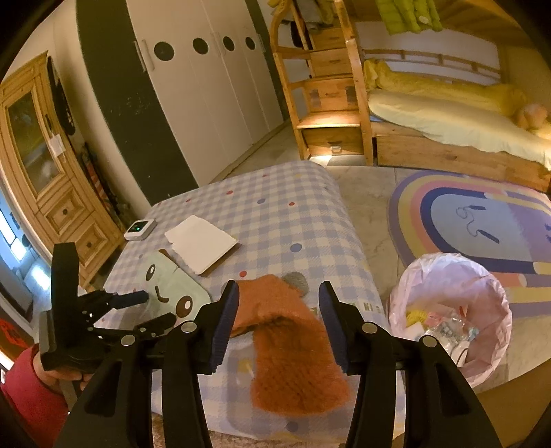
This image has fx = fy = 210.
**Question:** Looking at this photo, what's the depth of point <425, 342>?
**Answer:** roughly 0.2 feet

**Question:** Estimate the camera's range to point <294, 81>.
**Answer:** roughly 7.1 feet

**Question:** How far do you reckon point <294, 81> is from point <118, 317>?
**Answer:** roughly 9.4 feet

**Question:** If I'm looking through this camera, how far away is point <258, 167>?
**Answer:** roughly 5.2 feet

